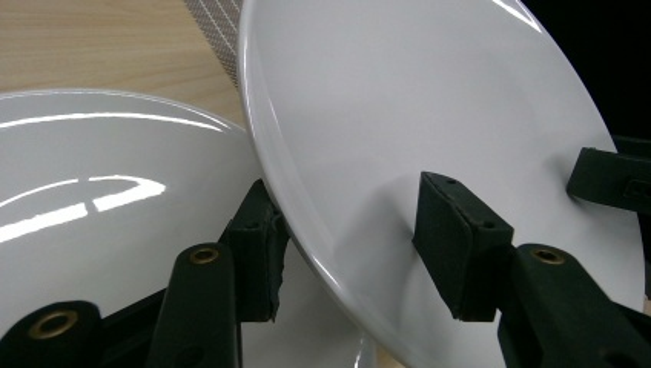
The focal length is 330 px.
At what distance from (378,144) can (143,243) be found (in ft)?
0.364

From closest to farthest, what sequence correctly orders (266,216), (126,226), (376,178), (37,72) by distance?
(266,216) → (376,178) → (126,226) → (37,72)

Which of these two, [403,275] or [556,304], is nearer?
[556,304]

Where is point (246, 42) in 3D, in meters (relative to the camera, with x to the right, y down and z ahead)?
(-0.021, -0.038, 0.088)

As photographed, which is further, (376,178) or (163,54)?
(163,54)

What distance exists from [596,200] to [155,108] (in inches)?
8.29

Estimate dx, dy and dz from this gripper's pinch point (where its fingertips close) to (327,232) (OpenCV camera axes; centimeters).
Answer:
(-0.9, 0.5, -2.7)

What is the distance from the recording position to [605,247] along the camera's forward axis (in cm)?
15.6

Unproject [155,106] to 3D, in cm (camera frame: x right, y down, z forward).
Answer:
(-8.0, -3.7, 15.6)

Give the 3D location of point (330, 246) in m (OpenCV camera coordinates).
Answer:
(0.001, 0.016, 0.086)

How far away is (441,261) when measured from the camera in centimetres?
8.0

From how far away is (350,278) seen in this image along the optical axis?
84mm

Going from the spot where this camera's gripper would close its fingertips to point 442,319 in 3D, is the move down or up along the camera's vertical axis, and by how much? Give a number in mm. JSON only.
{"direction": "down", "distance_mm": 28}

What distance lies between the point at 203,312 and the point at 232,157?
0.122m

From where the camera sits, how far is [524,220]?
13.8cm

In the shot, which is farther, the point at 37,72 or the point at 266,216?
the point at 37,72

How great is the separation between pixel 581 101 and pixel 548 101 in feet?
0.072

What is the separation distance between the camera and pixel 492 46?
0.572ft

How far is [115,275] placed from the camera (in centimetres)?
13.5

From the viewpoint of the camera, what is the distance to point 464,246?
7.0 centimetres

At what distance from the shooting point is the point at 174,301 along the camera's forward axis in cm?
5.7

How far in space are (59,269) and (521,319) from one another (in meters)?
0.154

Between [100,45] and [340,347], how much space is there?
206 mm

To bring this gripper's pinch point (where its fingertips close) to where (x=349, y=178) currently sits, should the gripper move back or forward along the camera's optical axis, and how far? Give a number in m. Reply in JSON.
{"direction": "back", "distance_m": 0.019}

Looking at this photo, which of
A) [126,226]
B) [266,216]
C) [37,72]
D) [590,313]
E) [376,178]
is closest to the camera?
[590,313]

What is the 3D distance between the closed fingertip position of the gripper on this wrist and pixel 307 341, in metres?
0.075

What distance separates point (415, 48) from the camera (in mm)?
141
